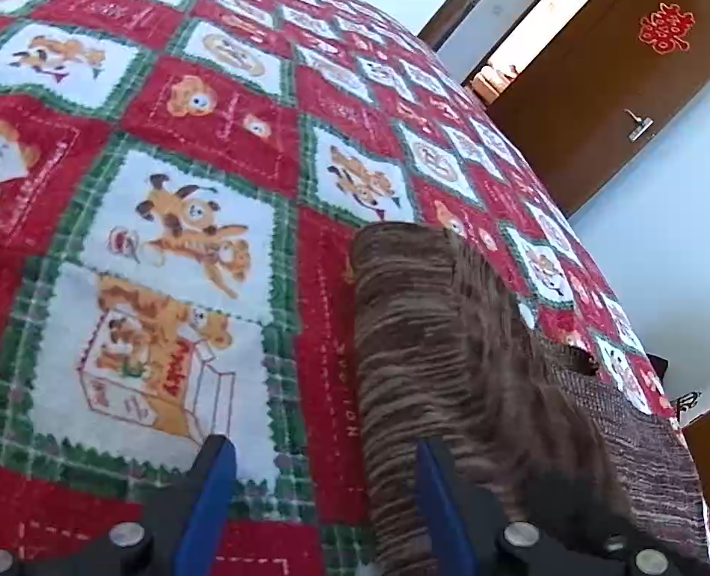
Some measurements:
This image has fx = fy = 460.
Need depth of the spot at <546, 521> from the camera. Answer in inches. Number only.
4.8

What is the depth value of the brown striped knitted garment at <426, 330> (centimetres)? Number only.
16.5

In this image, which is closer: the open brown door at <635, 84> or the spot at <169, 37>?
spot at <169, 37>

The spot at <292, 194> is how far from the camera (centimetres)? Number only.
22.3

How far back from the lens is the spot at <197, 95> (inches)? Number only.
9.1

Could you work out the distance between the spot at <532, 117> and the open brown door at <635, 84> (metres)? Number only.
0.656

